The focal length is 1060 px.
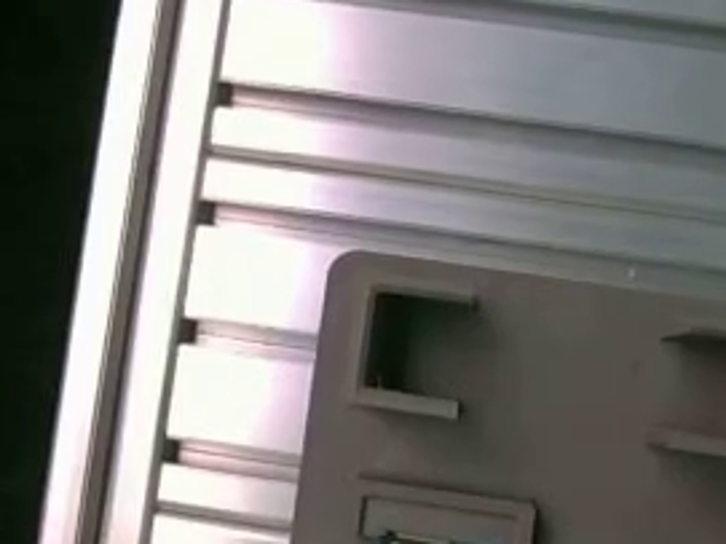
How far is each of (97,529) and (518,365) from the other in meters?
0.151

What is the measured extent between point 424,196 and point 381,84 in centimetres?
4.0

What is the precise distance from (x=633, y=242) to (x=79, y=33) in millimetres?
1063

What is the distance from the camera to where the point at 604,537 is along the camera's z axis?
0.329m

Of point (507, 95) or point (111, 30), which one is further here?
point (111, 30)

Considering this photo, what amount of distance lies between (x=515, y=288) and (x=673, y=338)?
0.171ft

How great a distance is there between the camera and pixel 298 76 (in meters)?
0.360

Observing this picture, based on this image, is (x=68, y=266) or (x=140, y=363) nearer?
(x=140, y=363)

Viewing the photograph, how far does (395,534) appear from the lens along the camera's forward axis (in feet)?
1.062

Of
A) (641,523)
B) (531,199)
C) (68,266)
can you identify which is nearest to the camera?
(641,523)

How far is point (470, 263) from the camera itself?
0.349 m

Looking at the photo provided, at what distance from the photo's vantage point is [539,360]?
0.336 metres

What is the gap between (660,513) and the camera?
328 millimetres

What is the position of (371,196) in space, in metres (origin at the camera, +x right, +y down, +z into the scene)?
(0.003, -0.025, 0.354)

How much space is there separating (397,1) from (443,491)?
0.163 metres

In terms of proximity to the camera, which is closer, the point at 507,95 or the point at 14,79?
the point at 507,95

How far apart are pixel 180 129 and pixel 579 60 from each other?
13.5 centimetres

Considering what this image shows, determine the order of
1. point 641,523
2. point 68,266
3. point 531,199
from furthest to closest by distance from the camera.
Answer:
point 68,266, point 531,199, point 641,523

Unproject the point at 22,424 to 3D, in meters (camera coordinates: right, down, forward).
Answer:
(-0.395, 0.178, 1.239)

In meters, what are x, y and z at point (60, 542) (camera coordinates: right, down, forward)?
(-0.100, 0.090, 0.349)

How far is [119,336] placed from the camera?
0.359 m

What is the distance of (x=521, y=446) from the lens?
1.096 ft

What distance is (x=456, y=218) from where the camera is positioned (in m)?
0.351
